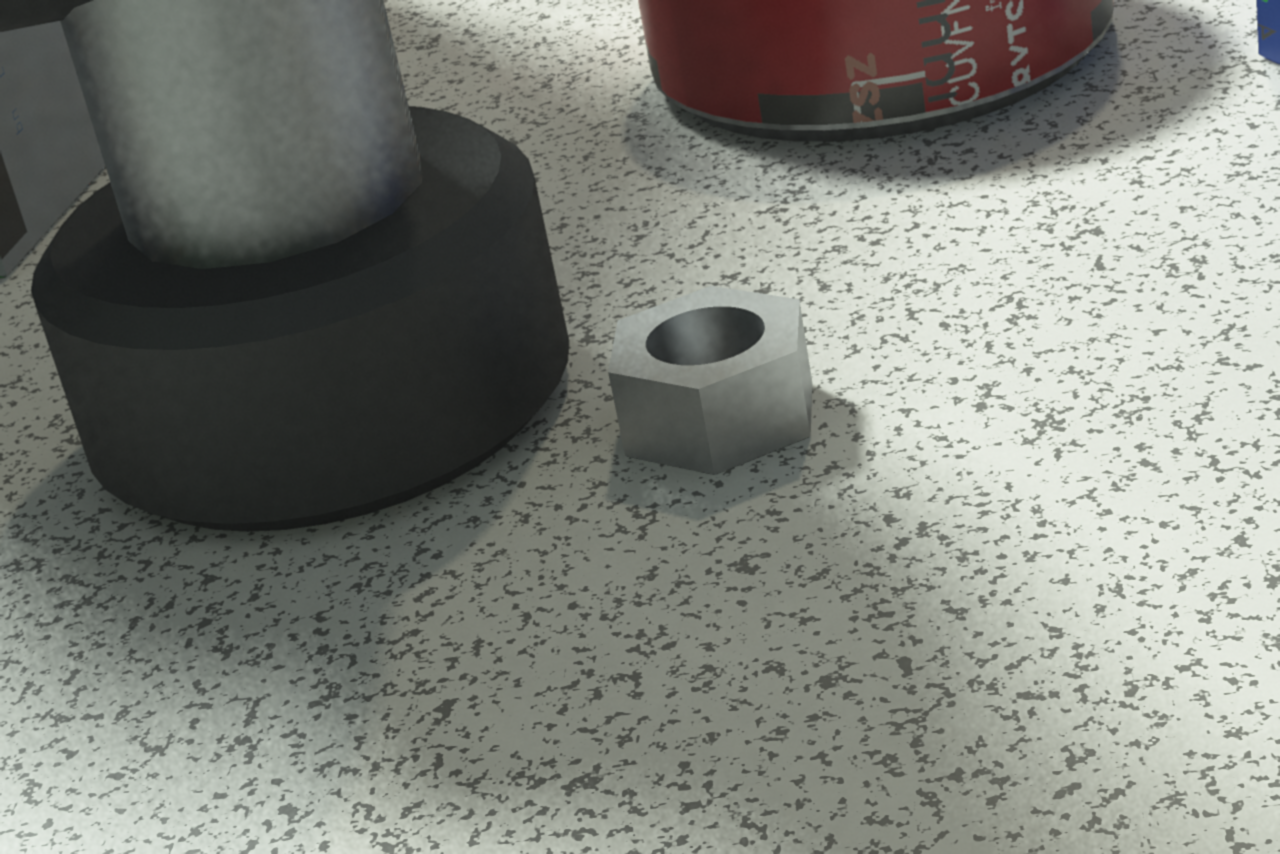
The direct distance between the nut at pixel column 717, row 396 and the point at column 155, row 277 works out to 7.7 centimetres.
Of the nut at pixel column 717, row 396 and the point at column 859, row 113, the more distant from the viewpoint is the point at column 859, row 113.
The distance from the camera to the point at column 577, row 693 is 27.5 centimetres.
The image puts the point at column 155, row 277 at a depth of 31.4 centimetres.
As far as I can tell, the point at column 1029, row 92 is 40.0 centimetres from the camera.
The point at column 309, row 218 lies at a distance from the point at column 1143, row 634 of about 12.2 centimetres.
